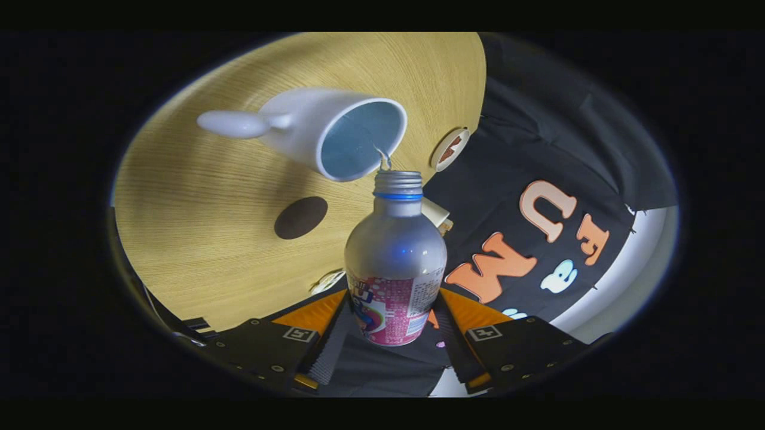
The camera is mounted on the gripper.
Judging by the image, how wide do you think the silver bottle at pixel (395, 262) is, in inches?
Maybe 2.4 inches.
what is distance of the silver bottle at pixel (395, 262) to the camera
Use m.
The depth is 0.100 metres.
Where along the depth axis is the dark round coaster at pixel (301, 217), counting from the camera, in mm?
Somewhere near 285 millimetres.
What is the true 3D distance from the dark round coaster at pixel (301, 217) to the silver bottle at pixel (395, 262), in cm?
Just about 23.5 centimetres.
